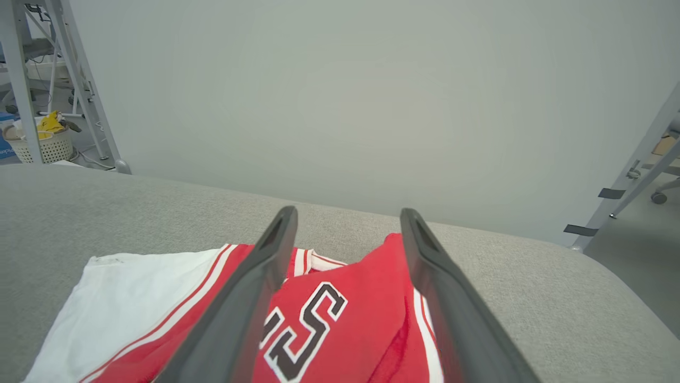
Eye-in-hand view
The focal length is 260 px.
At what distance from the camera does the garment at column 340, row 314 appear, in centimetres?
16.0 cm
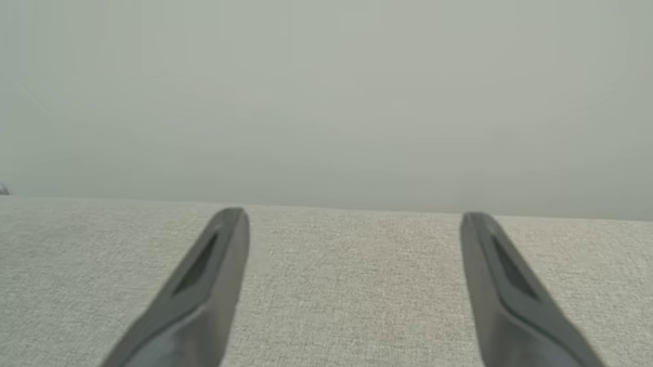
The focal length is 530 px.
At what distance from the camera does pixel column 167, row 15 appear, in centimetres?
65.5 cm
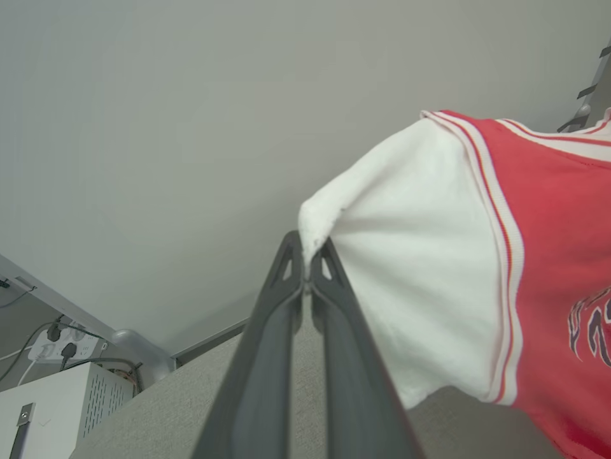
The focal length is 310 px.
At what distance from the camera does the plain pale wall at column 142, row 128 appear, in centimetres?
36.0 cm
